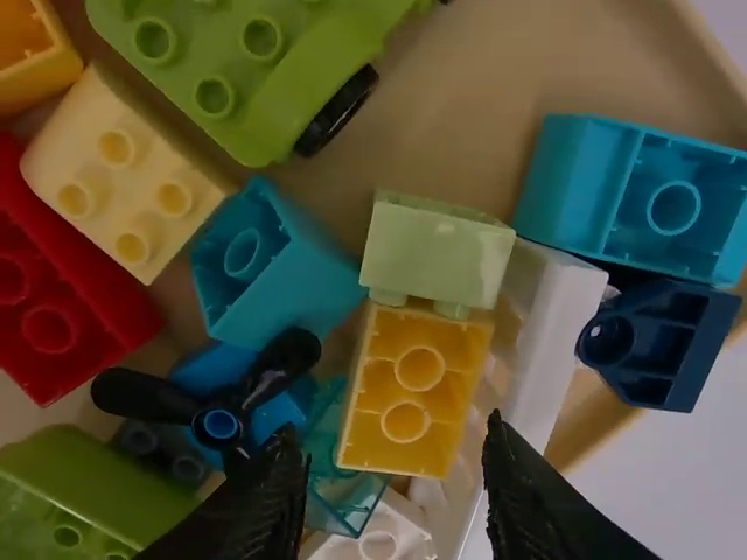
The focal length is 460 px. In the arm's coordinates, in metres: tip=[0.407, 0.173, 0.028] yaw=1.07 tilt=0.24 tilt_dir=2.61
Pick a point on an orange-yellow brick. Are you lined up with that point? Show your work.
Orange-yellow brick: at (405, 427)
Spot straight below the gripper: (385, 407)
Offset right in the picture ≈ 0.006 m
Offset up in the picture ≈ -0.006 m
Picture right, in the arm's axes = (cos(yaw), sin(yaw)) = (cos(1.07), sin(1.07)) = (0.480, 0.877)
Picture up, in the arm's axes = (-sin(yaw), cos(yaw)) = (-0.877, 0.480)
Move = offset right * picture right + offset up * picture up = 0.006 * (0.480, 0.877) + (-0.006) * (-0.877, 0.480) = (0.008, 0.002) m
New position = tip + move = (0.407, 0.173) + (0.008, 0.002) = (0.415, 0.175) m
Length of the move = sqrt(0.008^2 + 0.002^2) = 0.008 m
Lined up (within 0.02 m)? 0.008 < 0.02, so yes
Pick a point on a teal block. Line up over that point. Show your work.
Teal block: at (269, 263)
Spot straight below the gripper: (385, 407)
Offset right in the picture ≈ -0.027 m
Offset up in the picture ≈ 0.037 m
Picture right, in the arm's axes = (cos(yaw), sin(yaw)) = (cos(1.07), sin(1.07)) = (0.480, 0.877)
Picture up, in the arm's axes = (-sin(yaw), cos(yaw)) = (-0.877, 0.480)
Move = offset right * picture right + offset up * picture up = -0.027 * (0.480, 0.877) + 0.037 * (-0.877, 0.480) = (-0.045, -0.006) m
New position = tip + move = (0.407, 0.173) + (-0.045, -0.006) = (0.362, 0.167) m
Length of the move = sqrt((-0.045)^2 + (-0.006)^2) = 0.045 m
Lined up before moving (within 0.02 m)? 0.045 >= 0.02, so no
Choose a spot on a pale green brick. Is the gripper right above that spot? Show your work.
Pale green brick: at (438, 251)
Spot straight below the gripper: (385, 407)
Offset right in the picture ≈ 0.011 m
Offset up in the picture ≈ 0.040 m
Picture right, in the arm's axes = (cos(yaw), sin(yaw)) = (cos(1.07), sin(1.07)) = (0.480, 0.877)
Picture up, in the arm's axes = (-sin(yaw), cos(yaw)) = (-0.877, 0.480)
Move = offset right * picture right + offset up * picture up = 0.011 * (0.480, 0.877) + 0.040 * (-0.877, 0.480) = (-0.030, 0.029) m
New position = tip + move = (0.407, 0.173) + (-0.030, 0.029) = (0.377, 0.202) m
Length of the move = sqrt((-0.030)^2 + 0.029^2) = 0.042 m
Lined up (within 0.02 m)? 0.042 >= 0.02, so no
